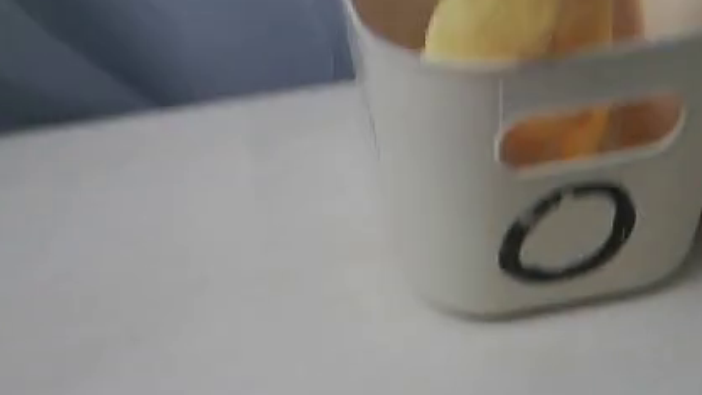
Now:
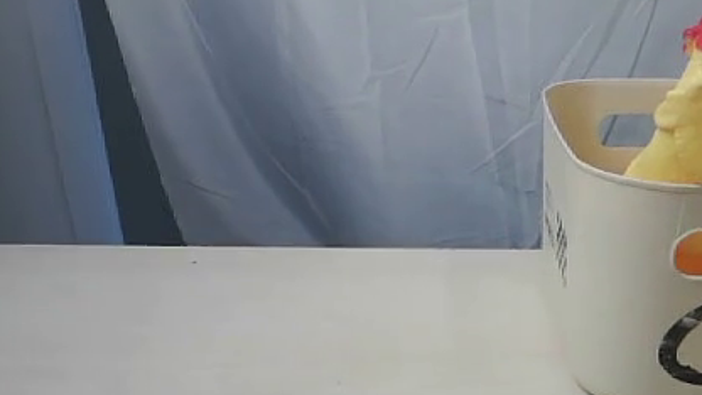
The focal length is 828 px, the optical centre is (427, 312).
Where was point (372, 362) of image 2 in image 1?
[166, 298]
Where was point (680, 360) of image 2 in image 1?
[524, 262]
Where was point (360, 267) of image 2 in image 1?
[143, 148]
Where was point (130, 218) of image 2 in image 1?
out of view
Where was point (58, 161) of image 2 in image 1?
out of view
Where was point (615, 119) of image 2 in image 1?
out of view
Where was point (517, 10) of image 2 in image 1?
out of view
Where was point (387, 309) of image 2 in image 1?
[181, 211]
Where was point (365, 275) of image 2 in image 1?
[150, 161]
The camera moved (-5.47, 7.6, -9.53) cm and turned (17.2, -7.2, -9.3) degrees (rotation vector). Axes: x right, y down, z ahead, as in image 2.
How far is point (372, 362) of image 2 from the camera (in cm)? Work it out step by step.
Match in image 1: (166, 298)
Lens distortion: small
Without the rotation = (166, 298) rotated by (-17.2, 7.2, 9.3) degrees = (256, 514)
Parallax in y = 514 - 362 = 152 px
Pixels from centre = 514 - 312 = 202 px
Depth = (focal length * move down - pixels from centre * move ahead) / parallax = (828 * 7.6 - 202 * (-9.53)) / 152 = (6292.8 - (-1925.06)) / 152 = 8217.86 / 152 = 54.1 cm
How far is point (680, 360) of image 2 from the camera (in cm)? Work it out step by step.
Match in image 1: (524, 262)
Lens distortion: small
Without the rotation = (524, 262) rotated by (-17.2, 7.2, 9.3) degrees = (623, 542)
Parallax in y = 542 - 360 = 182 px
Pixels from centre = 542 - 312 = 230 px
Depth = (focal length * move down - pixels from centre * move ahead) / parallax = (828 * 7.6 - 230 * (-9.53)) / 182 = (6292.8 - (-2191.9)) / 182 = 8484.7 / 182 = 46.6 cm
